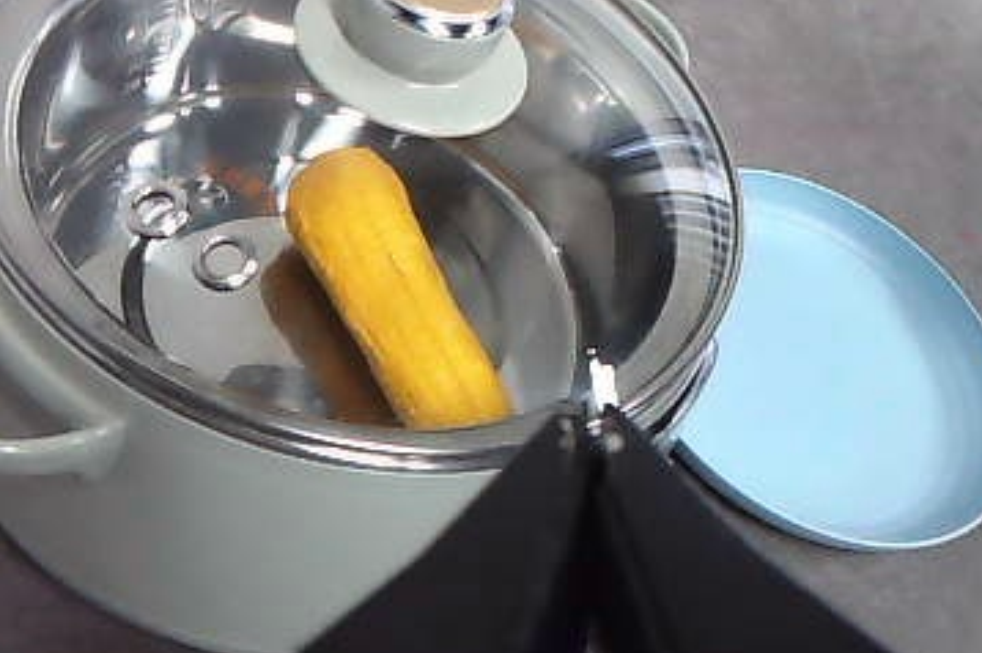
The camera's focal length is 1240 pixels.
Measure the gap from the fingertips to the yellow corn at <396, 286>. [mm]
283 mm
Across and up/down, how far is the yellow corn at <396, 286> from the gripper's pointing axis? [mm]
left by 63 mm; down by 101 mm
